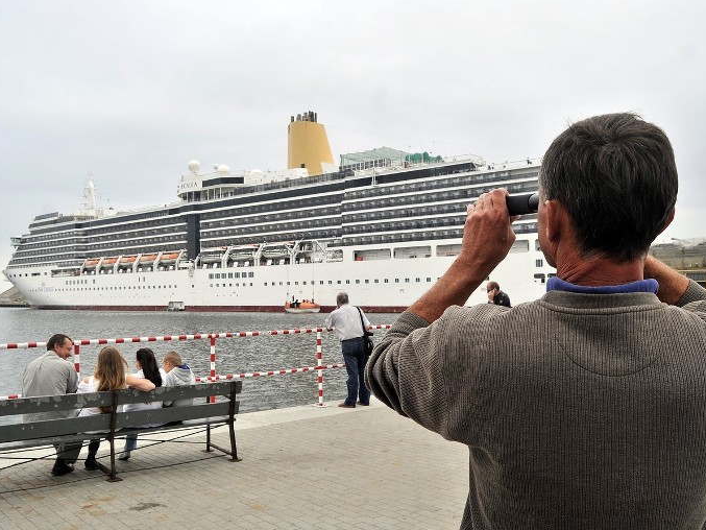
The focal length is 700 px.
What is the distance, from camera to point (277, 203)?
206 feet

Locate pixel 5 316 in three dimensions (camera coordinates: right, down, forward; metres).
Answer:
(-39.67, 5.90, 79.52)

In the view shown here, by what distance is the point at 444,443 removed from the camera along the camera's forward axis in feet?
23.0

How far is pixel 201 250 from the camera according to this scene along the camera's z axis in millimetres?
67433

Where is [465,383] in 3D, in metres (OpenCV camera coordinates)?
(0.20, 0.22, 1.26)

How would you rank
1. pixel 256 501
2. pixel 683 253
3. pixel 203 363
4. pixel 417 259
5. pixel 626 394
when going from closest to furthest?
1. pixel 626 394
2. pixel 256 501
3. pixel 203 363
4. pixel 417 259
5. pixel 683 253

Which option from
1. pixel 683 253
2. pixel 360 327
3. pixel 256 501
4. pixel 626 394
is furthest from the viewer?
pixel 683 253

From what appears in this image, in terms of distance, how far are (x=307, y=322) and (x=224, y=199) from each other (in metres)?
26.0

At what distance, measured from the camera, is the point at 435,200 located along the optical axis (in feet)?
167

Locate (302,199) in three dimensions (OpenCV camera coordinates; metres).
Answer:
(-4.40, -5.72, 61.25)

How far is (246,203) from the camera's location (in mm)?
65481

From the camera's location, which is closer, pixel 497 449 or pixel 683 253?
pixel 497 449

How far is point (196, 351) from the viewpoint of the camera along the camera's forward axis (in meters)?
25.1

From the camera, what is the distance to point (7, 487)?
5.67 metres

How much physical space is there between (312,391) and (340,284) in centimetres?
4097

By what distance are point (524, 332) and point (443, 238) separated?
4924 centimetres

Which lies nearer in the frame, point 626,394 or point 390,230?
point 626,394

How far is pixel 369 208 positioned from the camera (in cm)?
5503

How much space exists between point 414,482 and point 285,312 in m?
52.0

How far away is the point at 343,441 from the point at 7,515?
335 cm

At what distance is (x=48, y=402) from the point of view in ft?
18.8

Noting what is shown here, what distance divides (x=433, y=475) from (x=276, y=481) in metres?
1.32

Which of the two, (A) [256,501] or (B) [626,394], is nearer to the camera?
(B) [626,394]
